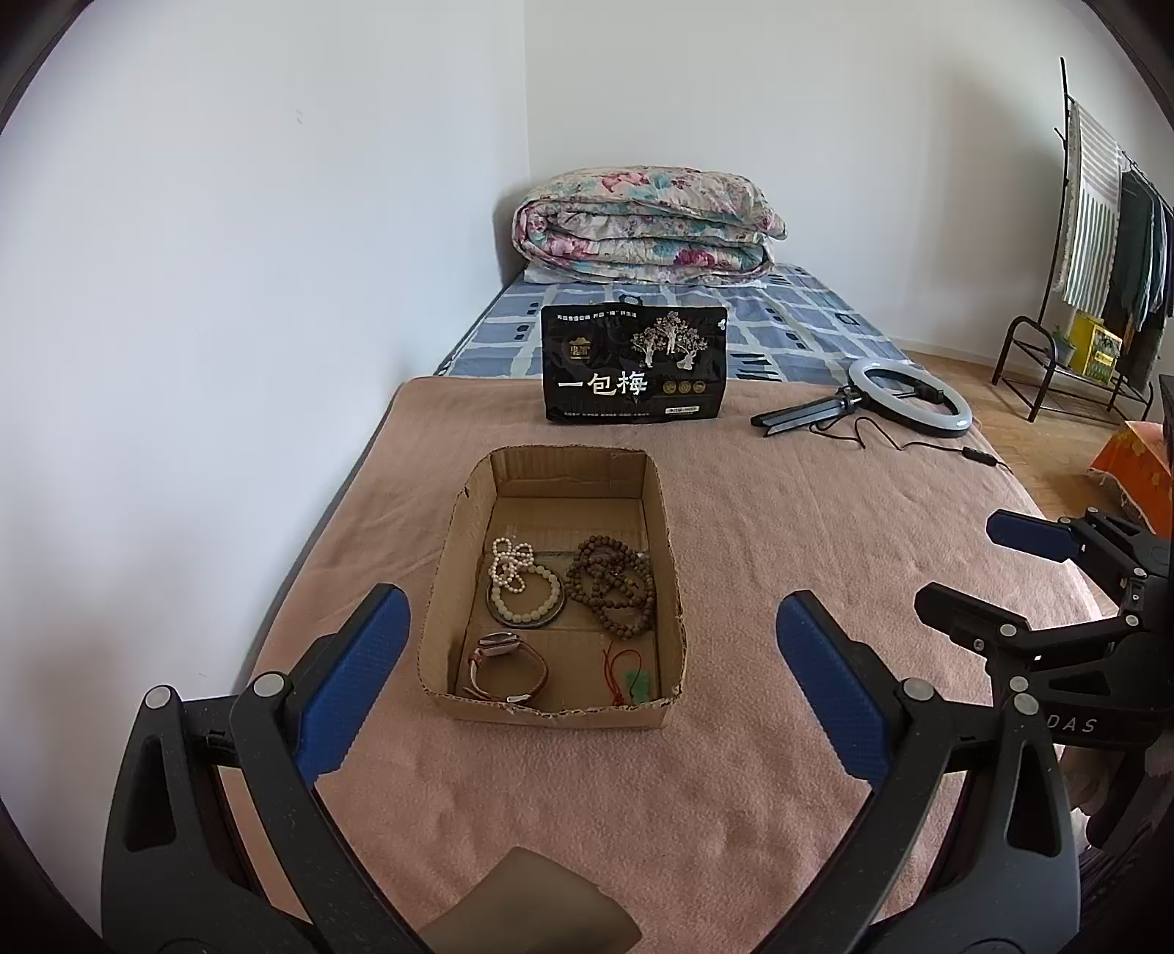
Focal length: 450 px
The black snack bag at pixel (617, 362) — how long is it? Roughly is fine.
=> Probably 23 centimeters.
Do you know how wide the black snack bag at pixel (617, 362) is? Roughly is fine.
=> It measures about 15 centimeters.
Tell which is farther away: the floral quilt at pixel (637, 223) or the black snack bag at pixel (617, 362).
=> The floral quilt is the more distant one.
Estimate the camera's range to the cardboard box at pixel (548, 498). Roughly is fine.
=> The camera is 46 centimeters from the cardboard box at pixel (548, 498).
